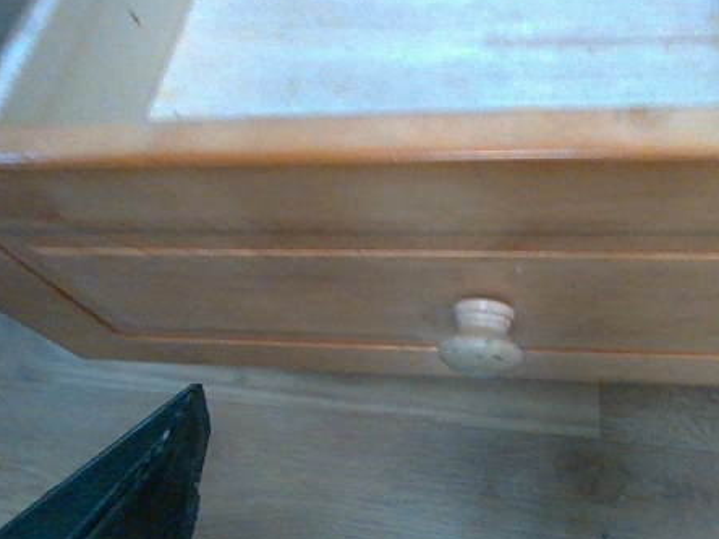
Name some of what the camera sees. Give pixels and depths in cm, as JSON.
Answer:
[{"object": "drawer", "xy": [217, 207], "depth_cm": 16.5}]

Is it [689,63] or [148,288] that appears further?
[689,63]

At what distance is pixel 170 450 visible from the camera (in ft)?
0.286

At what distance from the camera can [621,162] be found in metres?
0.128

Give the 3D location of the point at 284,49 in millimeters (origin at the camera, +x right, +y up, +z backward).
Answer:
(-36, 107, -315)

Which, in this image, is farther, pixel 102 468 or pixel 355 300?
pixel 355 300

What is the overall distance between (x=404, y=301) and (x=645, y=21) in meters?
0.186

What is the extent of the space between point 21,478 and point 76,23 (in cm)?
44.7

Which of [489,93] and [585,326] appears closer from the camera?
[585,326]

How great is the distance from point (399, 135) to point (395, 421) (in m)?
0.408

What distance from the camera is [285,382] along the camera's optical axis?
1.825 ft

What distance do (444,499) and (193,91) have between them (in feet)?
1.110

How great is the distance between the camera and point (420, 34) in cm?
30.2

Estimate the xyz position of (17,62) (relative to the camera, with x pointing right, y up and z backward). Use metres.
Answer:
(-0.122, 0.074, -0.237)

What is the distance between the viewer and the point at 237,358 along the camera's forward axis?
26.7 centimetres

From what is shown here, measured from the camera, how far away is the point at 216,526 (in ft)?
1.672

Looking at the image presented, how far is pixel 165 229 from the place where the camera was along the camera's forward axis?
0.585ft

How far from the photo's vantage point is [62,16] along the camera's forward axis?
255 millimetres
